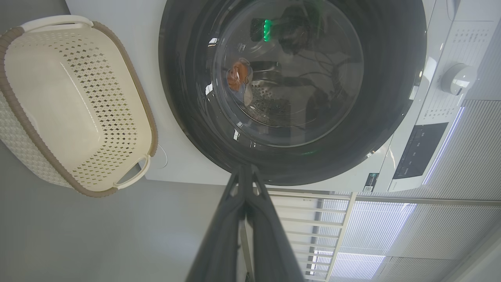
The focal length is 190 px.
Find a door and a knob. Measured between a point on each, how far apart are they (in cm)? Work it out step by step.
Door: at (188, 117), depth ≈ 37.7 cm
Knob: at (456, 78), depth ≈ 31.8 cm
Offset across the image ≈ 49.4 cm
Depth offset = 37.7 − 31.8 = 5.9 cm
Distance = √(offset across the image² + depth offset²) = √(49.4² + 5.9²) = 49.8 cm
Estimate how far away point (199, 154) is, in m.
0.48
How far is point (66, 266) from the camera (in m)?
0.35
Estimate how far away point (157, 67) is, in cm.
38.0
